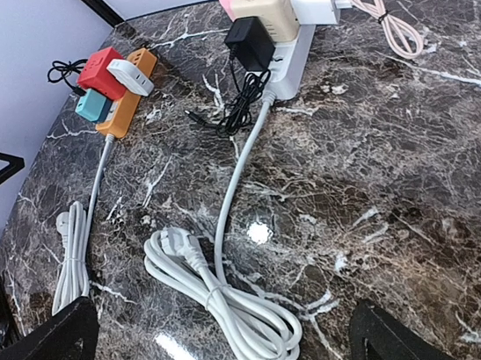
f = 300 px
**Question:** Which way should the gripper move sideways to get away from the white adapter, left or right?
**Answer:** Right

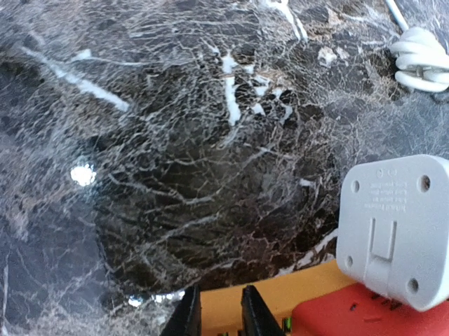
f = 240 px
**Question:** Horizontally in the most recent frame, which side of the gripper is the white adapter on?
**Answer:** Right

